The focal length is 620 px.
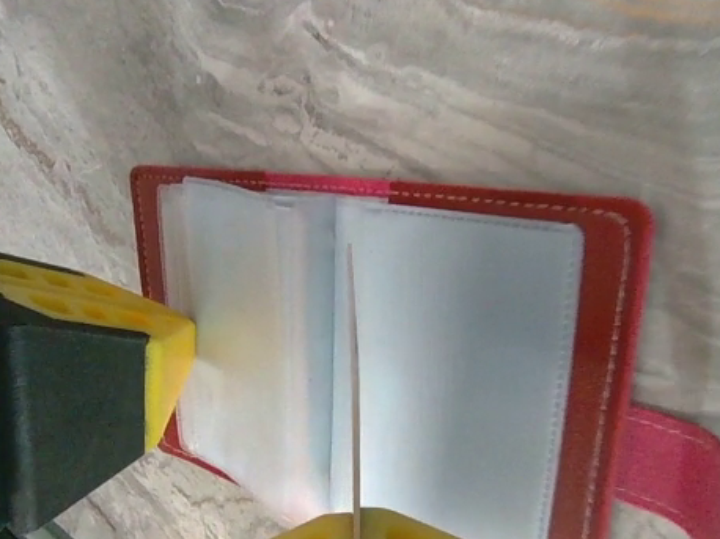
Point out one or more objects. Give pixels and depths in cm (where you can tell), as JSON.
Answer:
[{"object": "card holder", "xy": [609, 326], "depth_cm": 11.8}, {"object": "thin sheet", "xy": [354, 355]}]

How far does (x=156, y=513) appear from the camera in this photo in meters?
0.247

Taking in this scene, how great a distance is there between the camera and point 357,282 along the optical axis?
0.502 feet

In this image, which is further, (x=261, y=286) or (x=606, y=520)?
(x=261, y=286)

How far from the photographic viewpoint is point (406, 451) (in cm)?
15.1

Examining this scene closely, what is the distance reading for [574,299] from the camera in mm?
121

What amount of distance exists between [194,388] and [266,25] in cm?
11.4

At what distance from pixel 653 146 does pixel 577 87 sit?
19 mm

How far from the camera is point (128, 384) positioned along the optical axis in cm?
15.6

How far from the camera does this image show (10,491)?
14.5 cm

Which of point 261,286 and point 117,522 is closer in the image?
point 261,286

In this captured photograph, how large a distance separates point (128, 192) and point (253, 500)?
11.8cm

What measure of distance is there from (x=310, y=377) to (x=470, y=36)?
0.093m

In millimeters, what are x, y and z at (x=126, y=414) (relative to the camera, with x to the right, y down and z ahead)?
(-62, 38, 159)

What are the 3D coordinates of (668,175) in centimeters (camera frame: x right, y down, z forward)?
(5.7, -1.7, 11.4)

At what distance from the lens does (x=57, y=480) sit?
149 mm

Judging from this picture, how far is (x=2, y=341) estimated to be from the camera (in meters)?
0.132
